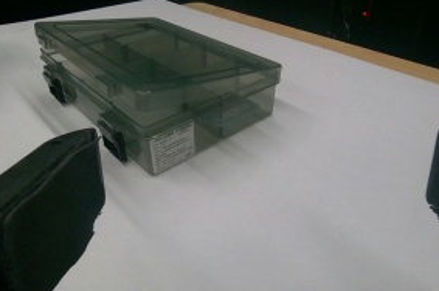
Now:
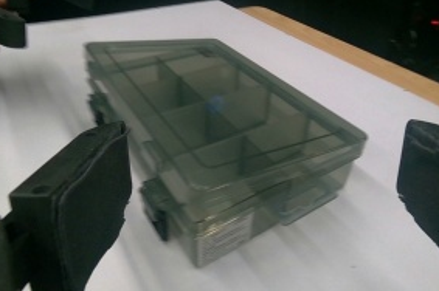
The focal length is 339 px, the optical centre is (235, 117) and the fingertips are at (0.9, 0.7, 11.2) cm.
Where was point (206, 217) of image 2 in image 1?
[153, 123]
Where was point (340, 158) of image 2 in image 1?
[262, 85]
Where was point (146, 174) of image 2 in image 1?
[103, 109]
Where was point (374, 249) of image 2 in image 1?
[297, 149]
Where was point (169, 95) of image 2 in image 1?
[118, 57]
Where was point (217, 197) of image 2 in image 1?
[160, 101]
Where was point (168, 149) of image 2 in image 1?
[117, 75]
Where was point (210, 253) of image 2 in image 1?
[162, 160]
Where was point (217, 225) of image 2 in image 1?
[164, 130]
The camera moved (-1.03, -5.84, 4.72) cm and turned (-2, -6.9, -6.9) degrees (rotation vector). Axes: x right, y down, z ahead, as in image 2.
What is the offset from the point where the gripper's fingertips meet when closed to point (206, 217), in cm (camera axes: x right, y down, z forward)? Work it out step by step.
Same point in image 1: (153, 123)
Lens distortion: small
Corrected for the turn = (153, 123) rotated by (2, 6.9, 6.9) degrees = (196, 104)
Disparity in y = 104 − 217 = -113 px
Pixels from centre = 104 − 117 = -13 px
Depth = (focal length × move down − pixels from centre × move ahead) ÷ disparity = (339 × (-5.84) − (-13) × 4.72) ÷ (-113) = (-1979.76 − (-61.36)) ÷ (-113) = -1918.4 ÷ (-113) = 17.0 cm
Right of the camera = (x − centre x) × depth ÷ focal length = (206 − 235) × 17.0 ÷ 339 = -1.5 cm
Down from the camera = (y − centre y) × depth ÷ focal length = (217 − 117) × 17.0 ÷ 339 = 5.0 cm
Offset = (right, down, depth) − fingertips = (-1.5, 5.0, 17.0) − (0.9, 0.7, 11.2) = (-2.4, 4.3, 5.8) cm
Between the fingers? no
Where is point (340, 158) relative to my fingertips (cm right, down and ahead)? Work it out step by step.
Same point in image 1: (262, 85)
Lens distortion: small
Corrected for the turn = (262, 85) rotated by (2, 6.9, 6.9) degrees = (308, 78)
Disparity in y = 78 − 158 = -80 px
Pixels from centre = 78 − 117 = -39 px
Depth = (focal length × move down − pixels from centre × move ahead) ÷ disparity = (339 × (-5.84) − (-39) × 4.72) ÷ (-80) = (-1979.76 − (-184.08)) ÷ (-80) = -1795.68 ÷ (-80) = 22.4 cm
Right of the camera = (x − centre x) × depth ÷ focal length = (340 − 235) × 22.4 ÷ 339 = 6.9 cm
Down from the camera = (y − centre y) × depth ÷ focal length = (158 − 117) × 22.4 ÷ 339 = 2.7 cm
Offset = (right, down, depth) − fingertips = (6.9, 2.7, 22.4) − (0.9, 0.7, 11.2) = (6.0, 2.0, 11.2) cm
Between the fingers? no
